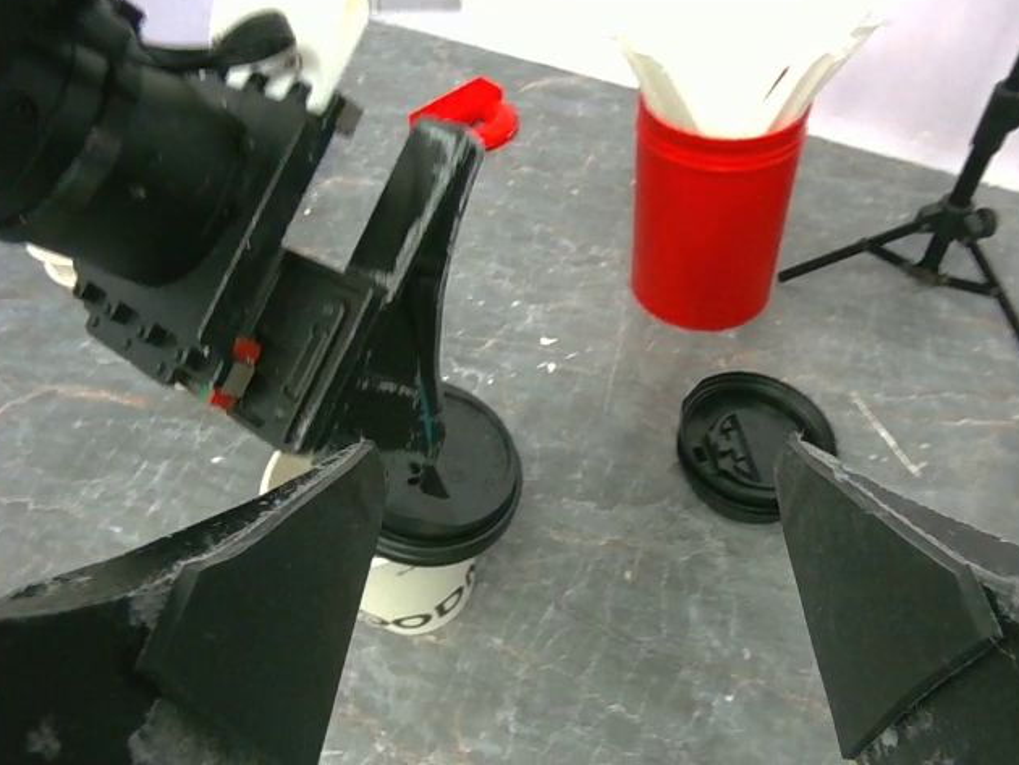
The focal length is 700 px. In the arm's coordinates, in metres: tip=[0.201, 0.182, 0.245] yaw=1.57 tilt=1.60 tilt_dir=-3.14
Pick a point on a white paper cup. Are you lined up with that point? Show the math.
White paper cup: pixel (414, 599)
Where the gripper would land if lowered straight down: (597, 744)
Offset right in the image ≈ -0.084 m
Offset up in the image ≈ 0.050 m
Image right, in the arm's axes = (cos(yaw), sin(yaw)) = (cos(1.57), sin(1.57)) = (0.001, 1.000)
Image up, in the arm's axes = (-sin(yaw), cos(yaw)) = (-1.000, 0.001)
Move = offset right × image right + offset up × image up = -0.084 × (0.001, 1.000) + 0.050 × (-1.000, 0.001) = (-0.050, -0.084) m
New position = tip + move = (0.201, 0.182) + (-0.050, -0.084) = (0.151, 0.098) m
Distance to move = √((-0.050)² + (-0.084)²) = 0.098 m
Lined up (within 0.02 m)? 0.098 ≥ 0.02, so no
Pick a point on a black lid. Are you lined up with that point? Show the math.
Black lid: pixel (743, 416)
Where the gripper would land if lowered straight down: (597, 744)
Offset right in the image ≈ 0.089 m
Offset up in the image ≈ 0.175 m
Image right, in the arm's axes = (cos(yaw), sin(yaw)) = (cos(1.57), sin(1.57)) = (0.001, 1.000)
Image up, in the arm's axes = (-sin(yaw), cos(yaw)) = (-1.000, 0.001)
Move = offset right × image right + offset up × image up = 0.089 × (0.001, 1.000) + 0.175 × (-1.000, 0.001) = (-0.175, 0.089) m
New position = tip + move = (0.201, 0.182) + (-0.175, 0.089) = (0.026, 0.271) m
Distance to move = √((-0.175)² + 0.089²) = 0.196 m
Lined up (within 0.02 m)? 0.196 ≥ 0.02, so no
